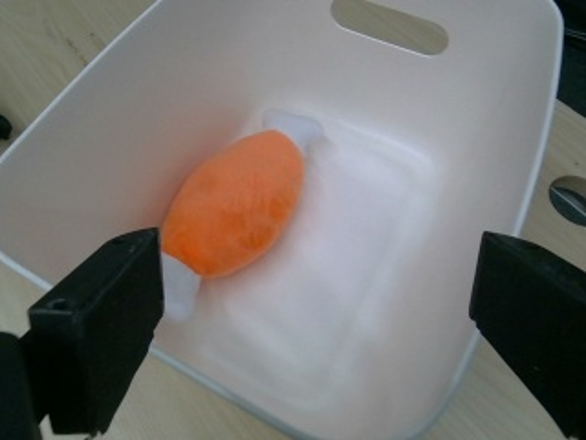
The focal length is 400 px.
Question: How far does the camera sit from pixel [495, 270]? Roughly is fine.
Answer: 9 cm

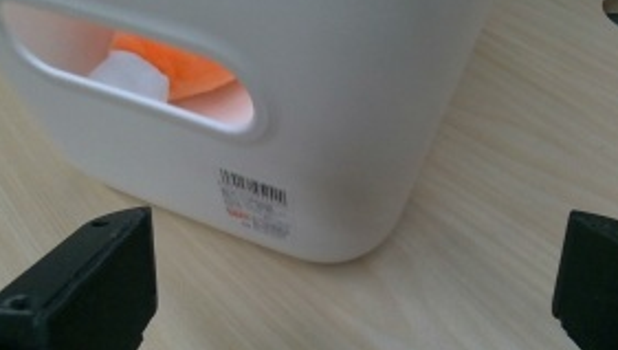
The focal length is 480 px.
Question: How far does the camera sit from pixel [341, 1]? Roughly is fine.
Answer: 9 cm

